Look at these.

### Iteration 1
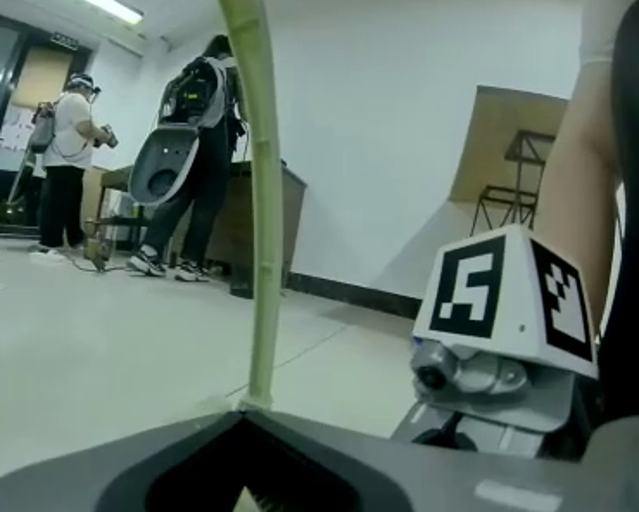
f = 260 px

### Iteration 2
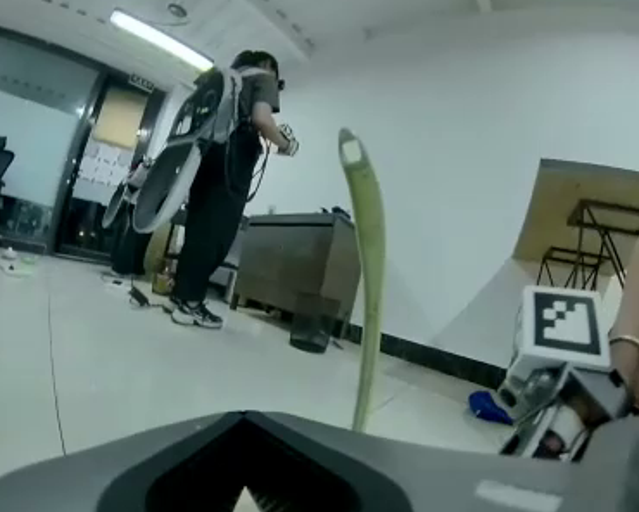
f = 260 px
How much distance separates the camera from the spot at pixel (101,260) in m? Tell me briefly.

Around 2.545 m.

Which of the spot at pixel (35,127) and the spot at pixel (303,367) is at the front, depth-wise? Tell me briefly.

The spot at pixel (303,367) is closest.

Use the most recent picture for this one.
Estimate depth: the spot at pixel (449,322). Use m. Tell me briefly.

The camera is 1.542 m from the spot at pixel (449,322).

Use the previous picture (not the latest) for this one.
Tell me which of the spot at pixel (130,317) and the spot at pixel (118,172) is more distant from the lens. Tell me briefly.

The spot at pixel (118,172), by depth.

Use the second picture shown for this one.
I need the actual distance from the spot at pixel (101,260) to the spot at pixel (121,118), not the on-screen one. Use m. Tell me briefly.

It's about 1.968 m.

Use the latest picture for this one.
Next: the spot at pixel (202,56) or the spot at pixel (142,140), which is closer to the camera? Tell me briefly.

The spot at pixel (202,56) is nearer the lens.

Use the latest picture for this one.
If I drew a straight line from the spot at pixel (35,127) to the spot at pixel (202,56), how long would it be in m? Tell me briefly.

About 2.156 m apart.

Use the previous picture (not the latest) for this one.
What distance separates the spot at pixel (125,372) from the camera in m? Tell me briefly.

That's 0.292 m.

